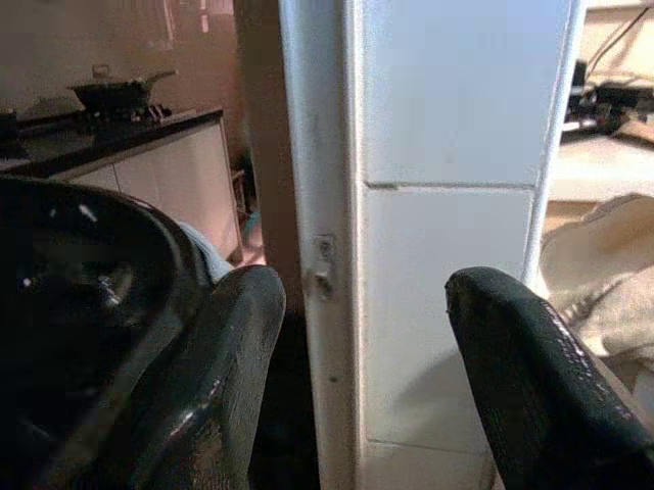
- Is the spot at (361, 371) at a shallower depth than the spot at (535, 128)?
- Nope.
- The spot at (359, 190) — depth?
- The depth of the spot at (359, 190) is 11.9 in.
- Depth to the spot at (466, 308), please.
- Relative to the camera, the spot at (466, 308) sits at a depth of 3.6 in.
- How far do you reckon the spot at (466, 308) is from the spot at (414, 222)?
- The 3D distance between the spot at (466, 308) and the spot at (414, 222) comes to 8.8 in.
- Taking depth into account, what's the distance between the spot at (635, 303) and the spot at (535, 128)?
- The spot at (635, 303) and the spot at (535, 128) sit about 5.0 in from each other.
